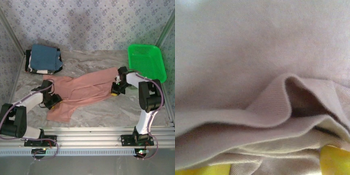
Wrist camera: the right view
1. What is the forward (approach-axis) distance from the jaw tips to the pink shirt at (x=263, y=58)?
0.012 metres
